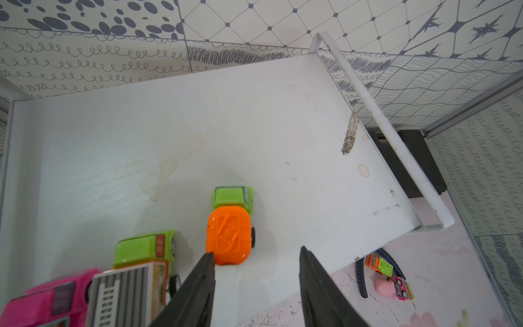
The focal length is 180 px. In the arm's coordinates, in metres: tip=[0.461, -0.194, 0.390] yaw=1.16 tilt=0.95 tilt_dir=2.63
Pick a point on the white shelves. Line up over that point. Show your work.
White shelves: at (254, 127)
Spot straight below the gripper: (250, 262)
Gap right in the picture ≈ 0.001 m
Gap up in the picture ≈ 0.102 m
Picture right, in the arm's axes = (cos(yaw), sin(yaw)) = (cos(1.16), sin(1.16)) = (0.399, 0.917)
Picture up, in the arm's axes = (-sin(yaw), cos(yaw)) = (-0.917, 0.399)
Move = gap right × picture right + gap up × picture up = 0.001 × (0.399, 0.917) + 0.102 × (-0.917, 0.399) = (-0.093, 0.042) m
Target = tip + move = (0.461, -0.194) + (-0.093, 0.042) = (0.368, -0.152) m
Distance to move = √((-0.093)² + 0.042²) = 0.102 m
Lined up before moving (within 0.02 m)? 0.102 ≥ 0.02, so no
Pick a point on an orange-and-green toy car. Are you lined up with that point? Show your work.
Orange-and-green toy car: at (230, 226)
Spot straight below the gripper: (250, 262)
Gap right in the picture ≈ -0.015 m
Gap up in the picture ≈ 0.016 m
Picture right, in the arm's axes = (cos(yaw), sin(yaw)) = (cos(1.16), sin(1.16)) = (0.399, 0.917)
Picture up, in the arm's axes = (-sin(yaw), cos(yaw)) = (-0.917, 0.399)
Move = gap right × picture right + gap up × picture up = -0.015 × (0.399, 0.917) + 0.016 × (-0.917, 0.399) = (-0.021, -0.007) m
Target = tip + move = (0.461, -0.194) + (-0.021, -0.007) = (0.440, -0.201) m
Distance to move = √((-0.021)² + (-0.007)²) = 0.022 m
Lined up (within 0.02 m)? 0.022 ≥ 0.02, so no
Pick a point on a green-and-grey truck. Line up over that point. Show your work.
Green-and-grey truck: at (144, 248)
Spot straight below the gripper: (250, 262)
Gap right in the picture ≈ -0.059 m
Gap up in the picture ≈ 0.006 m
Picture right, in the arm's axes = (cos(yaw), sin(yaw)) = (cos(1.16), sin(1.16)) = (0.399, 0.917)
Picture up, in the arm's axes = (-sin(yaw), cos(yaw)) = (-0.917, 0.399)
Move = gap right × picture right + gap up × picture up = -0.059 × (0.399, 0.917) + 0.006 × (-0.917, 0.399) = (-0.029, -0.052) m
Target = tip + move = (0.461, -0.194) + (-0.029, -0.052) = (0.432, -0.246) m
Distance to move = √((-0.029)² + (-0.052)²) = 0.060 m
Lined up before moving (within 0.02 m)? 0.060 ≥ 0.02, so no
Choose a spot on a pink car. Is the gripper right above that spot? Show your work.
Pink car: at (48, 297)
Spot straight below the gripper: (250, 262)
Gap right in the picture ≈ -0.098 m
Gap up in the picture ≈ -0.014 m
Picture right, in the arm's axes = (cos(yaw), sin(yaw)) = (cos(1.16), sin(1.16)) = (0.399, 0.917)
Picture up, in the arm's axes = (-sin(yaw), cos(yaw)) = (-0.917, 0.399)
Move = gap right × picture right + gap up × picture up = -0.098 × (0.399, 0.917) + (-0.014) × (-0.917, 0.399) = (-0.026, -0.095) m
Target = tip + move = (0.461, -0.194) + (-0.026, -0.095) = (0.435, -0.289) m
Distance to move = √((-0.026)² + (-0.095)²) = 0.098 m
Lined up (within 0.02 m)? 0.098 ≥ 0.02, so no
